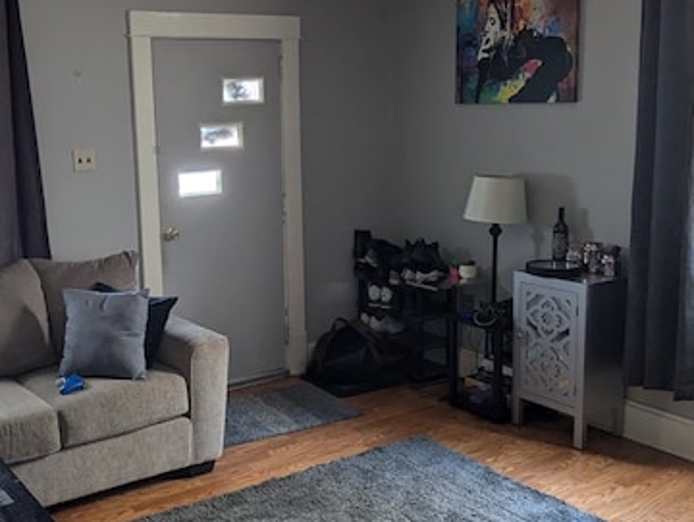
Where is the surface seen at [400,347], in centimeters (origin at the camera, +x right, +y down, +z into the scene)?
(29, 48, 485)

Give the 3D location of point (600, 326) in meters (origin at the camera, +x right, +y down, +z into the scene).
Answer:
(1.09, 0.28, 3.80)

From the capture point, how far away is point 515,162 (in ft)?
14.2

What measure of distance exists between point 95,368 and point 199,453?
0.56 metres

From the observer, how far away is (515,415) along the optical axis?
4105 mm

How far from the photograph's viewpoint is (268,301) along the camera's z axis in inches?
187

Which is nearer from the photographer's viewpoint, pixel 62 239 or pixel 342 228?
pixel 62 239

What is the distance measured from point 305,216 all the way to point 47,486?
2.20 metres

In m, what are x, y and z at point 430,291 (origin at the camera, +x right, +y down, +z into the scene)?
(0.44, 0.16, 4.63)

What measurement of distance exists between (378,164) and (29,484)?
110 inches

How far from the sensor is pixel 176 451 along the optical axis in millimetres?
3452

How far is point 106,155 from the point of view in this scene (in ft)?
13.3

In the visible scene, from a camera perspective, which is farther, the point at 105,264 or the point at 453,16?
the point at 453,16

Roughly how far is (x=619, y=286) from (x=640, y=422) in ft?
2.05

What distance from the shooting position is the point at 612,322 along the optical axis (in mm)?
3848

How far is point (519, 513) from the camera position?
3.23 meters

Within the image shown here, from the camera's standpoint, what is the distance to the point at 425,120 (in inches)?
191

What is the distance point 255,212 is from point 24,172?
51.9 inches

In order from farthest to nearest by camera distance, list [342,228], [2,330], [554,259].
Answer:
[342,228], [554,259], [2,330]

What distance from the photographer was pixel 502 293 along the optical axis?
14.9ft

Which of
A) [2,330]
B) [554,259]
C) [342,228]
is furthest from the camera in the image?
[342,228]

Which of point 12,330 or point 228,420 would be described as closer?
point 12,330

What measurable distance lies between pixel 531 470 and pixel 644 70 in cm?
170
